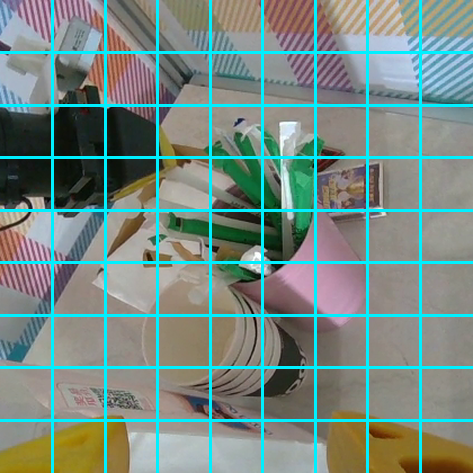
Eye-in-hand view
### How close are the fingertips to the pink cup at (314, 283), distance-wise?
294 mm

